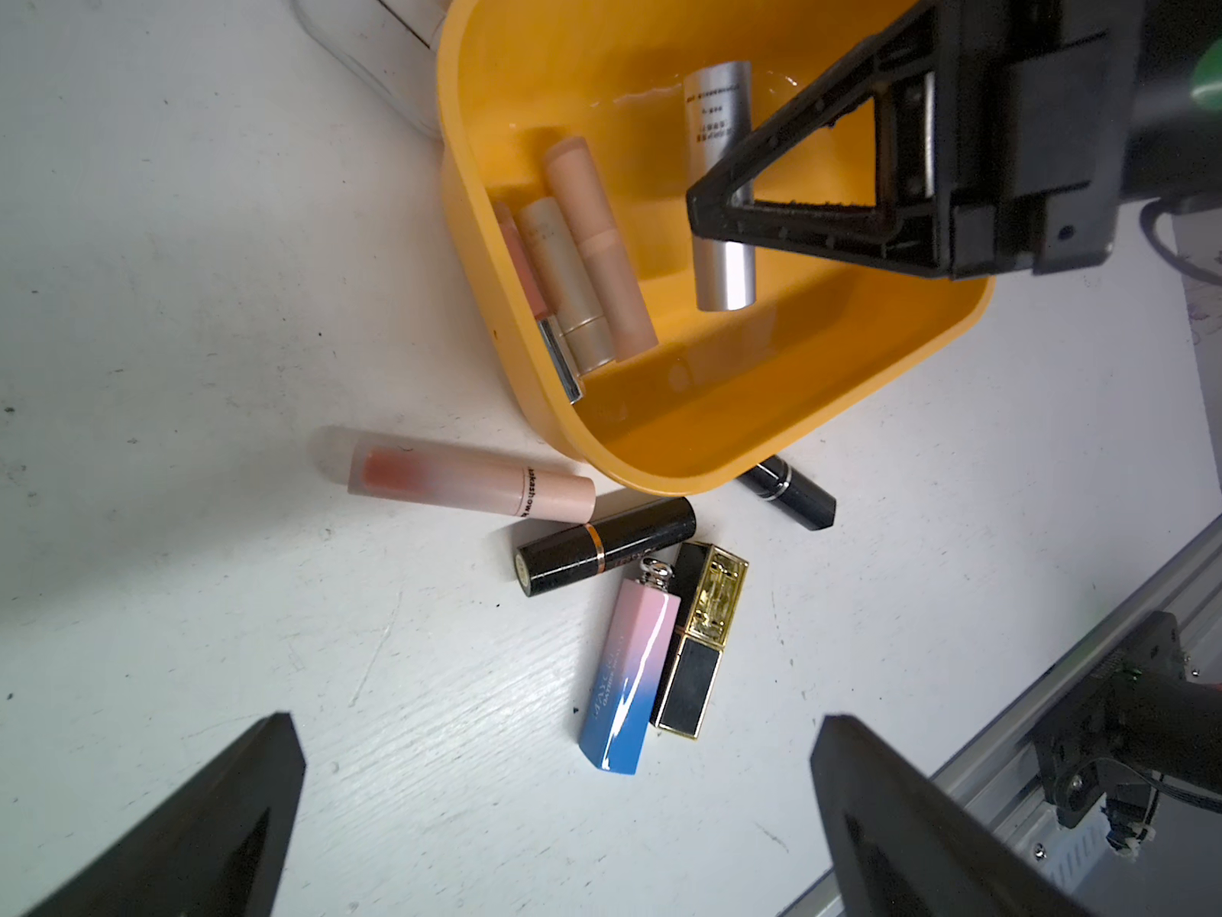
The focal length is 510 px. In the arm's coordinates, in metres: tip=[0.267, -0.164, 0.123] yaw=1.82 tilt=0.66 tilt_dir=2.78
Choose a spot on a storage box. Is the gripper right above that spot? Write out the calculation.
Storage box: at (881, 373)
Where the gripper would land: (455, 610)
Offset right in the picture ≈ 0.153 m
Offset up in the picture ≈ 0.085 m
Picture right, in the arm's axes = (cos(yaw), sin(yaw)) = (cos(1.82), sin(1.82)) = (-0.247, 0.969)
Picture up, in the arm's axes = (-sin(yaw), cos(yaw)) = (-0.969, -0.247)
Move = offset right * picture right + offset up * picture up = 0.153 * (-0.247, 0.969) + 0.085 * (-0.969, -0.247) = (-0.120, 0.127) m
Goal = tip + move = (0.267, -0.164) + (-0.120, 0.127) = (0.147, -0.037) m
Distance to move = sqrt((-0.120)^2 + 0.127^2) = 0.175 m
Lined up (within 0.02 m)? 0.175 >= 0.02, so no
